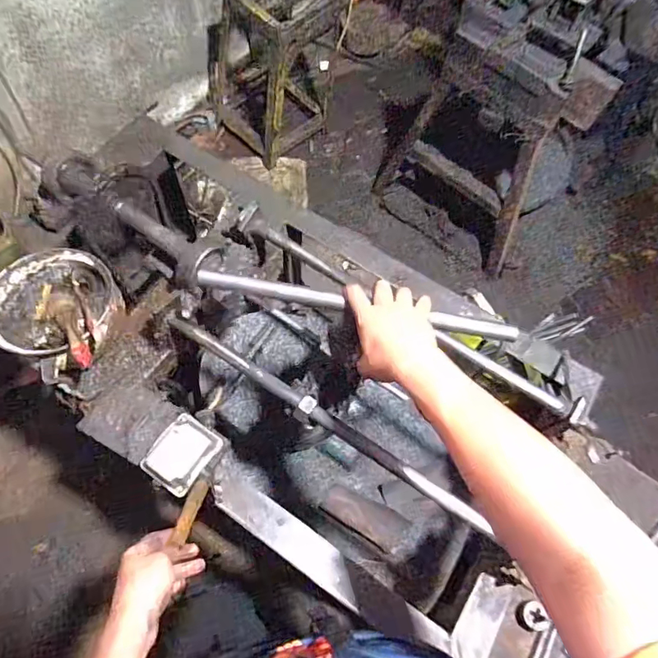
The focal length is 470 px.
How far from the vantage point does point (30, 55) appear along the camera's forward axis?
4.158 ft

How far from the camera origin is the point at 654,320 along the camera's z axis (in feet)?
5.195

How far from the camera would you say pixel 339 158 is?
1903mm

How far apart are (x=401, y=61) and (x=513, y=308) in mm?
1383

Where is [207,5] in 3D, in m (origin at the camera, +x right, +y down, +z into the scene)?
(-0.435, -1.161, 1.679)

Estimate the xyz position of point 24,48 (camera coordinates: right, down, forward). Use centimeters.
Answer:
(-81.0, -74.7, 124.4)

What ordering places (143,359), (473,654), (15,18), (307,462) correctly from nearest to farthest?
(473,654) → (143,359) → (307,462) → (15,18)

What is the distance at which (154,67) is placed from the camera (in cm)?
161.6

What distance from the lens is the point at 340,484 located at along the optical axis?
3.335 ft

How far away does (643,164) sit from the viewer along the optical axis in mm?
1789

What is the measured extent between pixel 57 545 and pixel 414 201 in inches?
60.35

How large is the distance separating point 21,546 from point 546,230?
185.3 cm

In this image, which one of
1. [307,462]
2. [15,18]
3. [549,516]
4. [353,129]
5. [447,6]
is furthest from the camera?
[447,6]

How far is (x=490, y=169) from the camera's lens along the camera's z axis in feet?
4.466

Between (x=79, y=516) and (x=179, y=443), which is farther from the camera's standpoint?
(x=79, y=516)

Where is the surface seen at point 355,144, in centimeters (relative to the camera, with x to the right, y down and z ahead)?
(10.8, -74.5, 188.8)

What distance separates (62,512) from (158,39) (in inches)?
59.53

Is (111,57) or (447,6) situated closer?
(111,57)

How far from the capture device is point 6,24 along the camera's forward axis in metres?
1.176

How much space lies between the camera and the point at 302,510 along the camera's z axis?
0.986 metres

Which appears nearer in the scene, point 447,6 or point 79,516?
point 79,516

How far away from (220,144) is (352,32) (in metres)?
0.942

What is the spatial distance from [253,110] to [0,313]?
4.721ft
